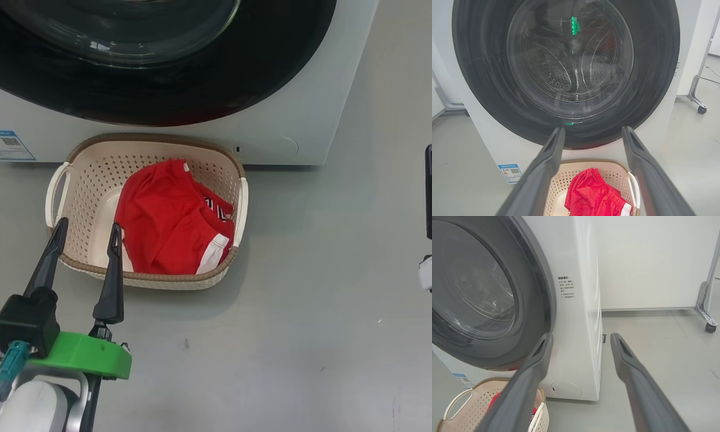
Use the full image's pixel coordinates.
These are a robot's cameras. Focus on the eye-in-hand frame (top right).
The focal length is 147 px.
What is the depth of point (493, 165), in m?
0.629
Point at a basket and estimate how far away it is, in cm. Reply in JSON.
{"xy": [562, 179], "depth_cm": 49.8}
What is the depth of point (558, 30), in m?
0.338
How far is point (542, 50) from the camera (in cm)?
36.1
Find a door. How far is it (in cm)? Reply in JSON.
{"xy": [654, 74], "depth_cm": 33.0}
